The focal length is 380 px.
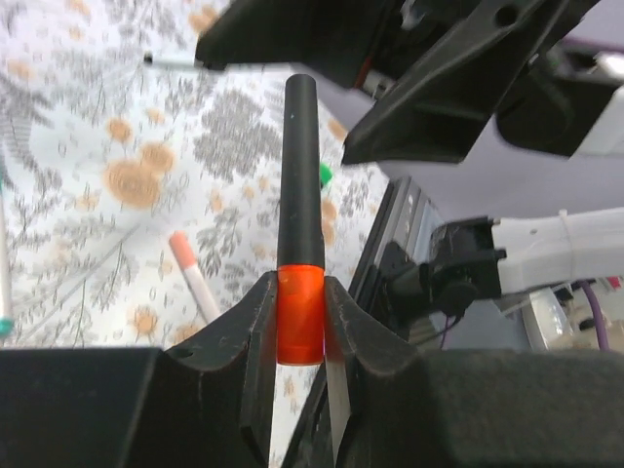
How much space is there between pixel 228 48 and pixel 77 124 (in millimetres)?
199

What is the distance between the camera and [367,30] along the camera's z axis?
0.201 meters

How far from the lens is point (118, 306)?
0.880 ft

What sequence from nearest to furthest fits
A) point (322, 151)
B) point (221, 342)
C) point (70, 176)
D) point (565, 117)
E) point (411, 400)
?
point (411, 400) → point (221, 342) → point (565, 117) → point (70, 176) → point (322, 151)

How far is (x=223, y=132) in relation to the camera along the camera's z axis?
42.5cm

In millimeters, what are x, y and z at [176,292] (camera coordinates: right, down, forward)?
(-101, 44, 303)

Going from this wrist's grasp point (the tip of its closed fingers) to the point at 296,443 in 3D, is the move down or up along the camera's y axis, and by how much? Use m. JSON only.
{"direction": "down", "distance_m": 0.151}

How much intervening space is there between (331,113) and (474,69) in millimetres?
491

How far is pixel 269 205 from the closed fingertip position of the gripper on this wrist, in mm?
278

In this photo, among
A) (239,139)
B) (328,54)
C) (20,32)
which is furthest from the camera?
(239,139)

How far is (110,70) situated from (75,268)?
0.205 metres

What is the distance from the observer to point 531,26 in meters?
0.150

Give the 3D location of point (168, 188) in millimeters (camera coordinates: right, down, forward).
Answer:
(-122, -44, 342)

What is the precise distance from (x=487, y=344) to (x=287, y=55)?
581 millimetres

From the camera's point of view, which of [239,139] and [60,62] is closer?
[60,62]

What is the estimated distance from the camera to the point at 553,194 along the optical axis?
629 millimetres

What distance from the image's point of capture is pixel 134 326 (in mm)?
270

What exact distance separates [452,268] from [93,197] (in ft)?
1.102

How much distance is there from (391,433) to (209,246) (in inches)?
12.67

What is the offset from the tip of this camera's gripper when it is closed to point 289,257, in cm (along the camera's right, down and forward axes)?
(-0.4, -1.1, -2.3)

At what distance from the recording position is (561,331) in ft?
2.550

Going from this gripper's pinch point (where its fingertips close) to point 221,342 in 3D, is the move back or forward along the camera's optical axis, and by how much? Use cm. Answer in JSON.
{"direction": "back", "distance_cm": 6.8}

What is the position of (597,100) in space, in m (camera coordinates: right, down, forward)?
(0.189, -0.088, 0.244)

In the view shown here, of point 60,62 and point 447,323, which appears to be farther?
point 447,323

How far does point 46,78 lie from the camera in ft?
1.017

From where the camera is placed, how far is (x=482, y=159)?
0.637m

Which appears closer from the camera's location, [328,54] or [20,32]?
[328,54]
